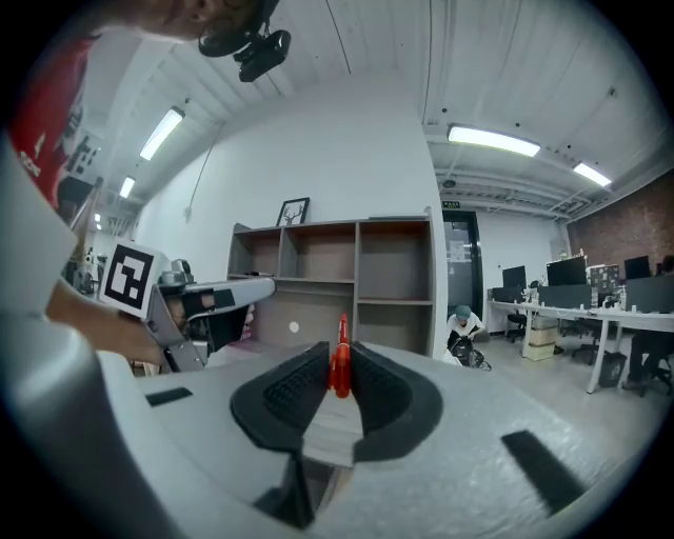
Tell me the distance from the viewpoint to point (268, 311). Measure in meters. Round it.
0.75 m.
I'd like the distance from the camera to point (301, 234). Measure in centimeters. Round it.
70 cm.
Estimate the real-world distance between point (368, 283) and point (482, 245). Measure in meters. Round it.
3.58 m.
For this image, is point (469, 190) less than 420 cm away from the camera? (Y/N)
Y.
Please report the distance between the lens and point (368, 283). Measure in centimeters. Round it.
64 cm.
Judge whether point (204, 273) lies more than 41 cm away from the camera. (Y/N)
Y.
